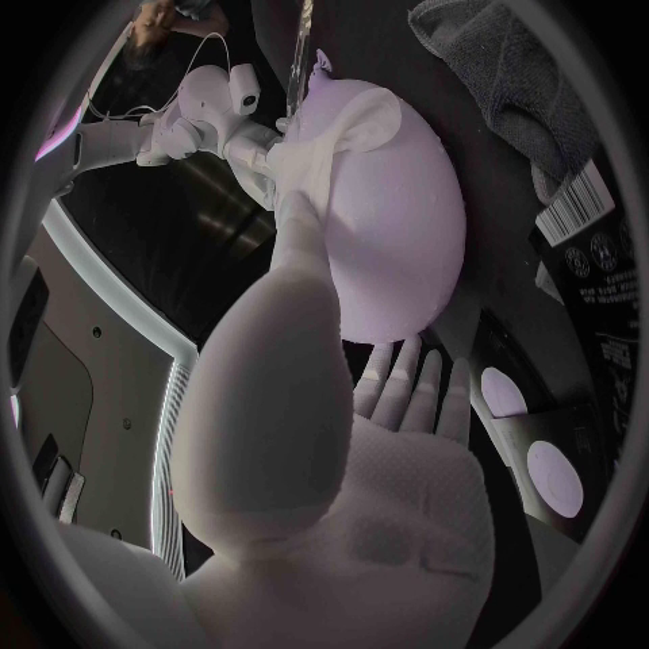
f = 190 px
Distance, point <165, 373> to point <165, 357>, in centimetres? 10.4 centimeters
Does point <165, 357> lie beyond 70 centimeters of the camera? yes
Estimate depth: point <165, 373>. Report lengths in centimetres. 111.3 centimeters
